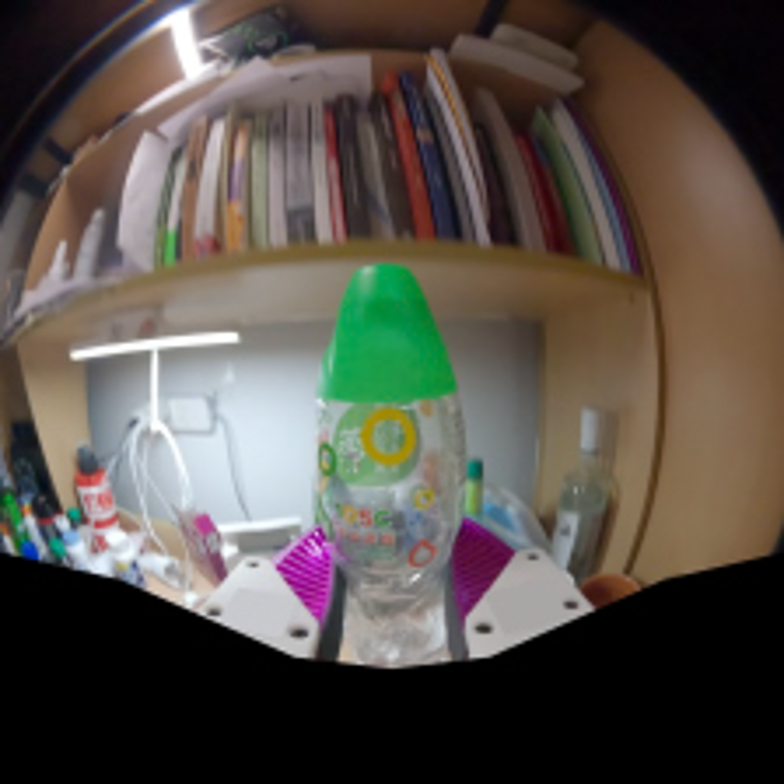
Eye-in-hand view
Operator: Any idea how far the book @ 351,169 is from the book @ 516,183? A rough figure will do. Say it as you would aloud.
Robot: Seventeen centimetres.
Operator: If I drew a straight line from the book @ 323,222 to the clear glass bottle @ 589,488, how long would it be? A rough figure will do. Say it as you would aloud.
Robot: Forty-five centimetres.
